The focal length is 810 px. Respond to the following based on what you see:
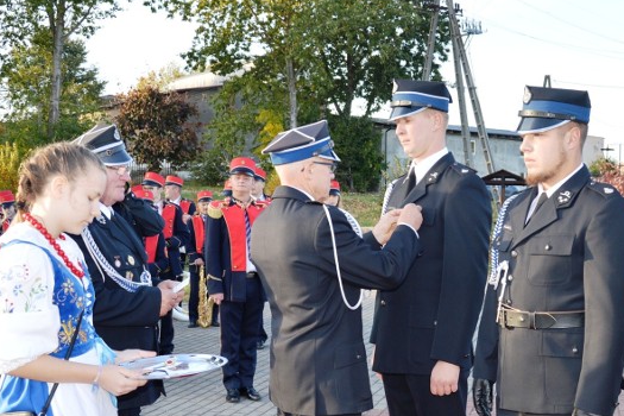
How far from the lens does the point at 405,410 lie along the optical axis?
4070 millimetres

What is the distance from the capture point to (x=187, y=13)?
38326 mm

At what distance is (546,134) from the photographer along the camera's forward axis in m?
3.51

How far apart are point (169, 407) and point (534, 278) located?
536 centimetres

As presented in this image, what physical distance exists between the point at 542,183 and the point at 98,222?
2194 mm

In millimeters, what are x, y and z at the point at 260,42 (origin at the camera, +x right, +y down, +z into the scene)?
(-2437, -8030, 40160)

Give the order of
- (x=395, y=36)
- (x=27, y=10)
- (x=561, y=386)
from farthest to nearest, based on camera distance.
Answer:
(x=395, y=36) → (x=27, y=10) → (x=561, y=386)

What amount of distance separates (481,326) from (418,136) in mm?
993

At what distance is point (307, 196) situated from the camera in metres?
3.60

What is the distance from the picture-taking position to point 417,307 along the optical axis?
3.90 meters

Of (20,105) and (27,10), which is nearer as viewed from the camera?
(27,10)

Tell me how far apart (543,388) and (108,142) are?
8.47 ft

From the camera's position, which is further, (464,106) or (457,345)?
(464,106)

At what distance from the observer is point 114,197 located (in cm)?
449

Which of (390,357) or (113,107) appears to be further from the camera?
(113,107)

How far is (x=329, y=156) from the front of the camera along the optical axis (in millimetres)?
3675

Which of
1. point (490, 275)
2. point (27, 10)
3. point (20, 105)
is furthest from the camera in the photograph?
point (20, 105)

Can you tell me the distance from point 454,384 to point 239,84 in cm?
3815

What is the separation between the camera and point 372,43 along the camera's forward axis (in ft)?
130

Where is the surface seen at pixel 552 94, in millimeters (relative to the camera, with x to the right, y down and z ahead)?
(1044, -496, 3477)

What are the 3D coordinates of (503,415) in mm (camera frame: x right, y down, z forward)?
(852, 925, 3514)

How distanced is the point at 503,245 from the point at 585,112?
2.31 ft

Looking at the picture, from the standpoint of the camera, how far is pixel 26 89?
4213 centimetres
